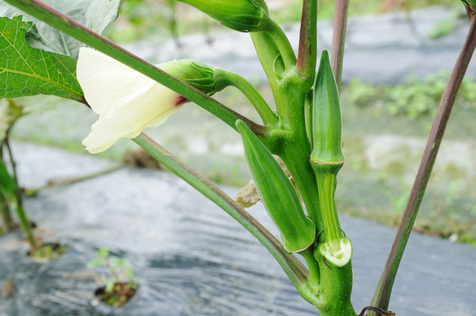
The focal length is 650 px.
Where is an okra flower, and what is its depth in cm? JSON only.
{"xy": [131, 95], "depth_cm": 36.3}
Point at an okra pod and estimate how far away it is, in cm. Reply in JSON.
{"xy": [277, 194], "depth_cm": 38.6}
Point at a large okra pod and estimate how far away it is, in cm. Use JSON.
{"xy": [327, 161], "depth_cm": 37.8}
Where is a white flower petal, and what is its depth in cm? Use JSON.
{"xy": [131, 116], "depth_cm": 36.6}
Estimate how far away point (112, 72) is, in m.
0.37
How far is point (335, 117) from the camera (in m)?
0.38
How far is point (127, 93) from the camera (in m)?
0.37
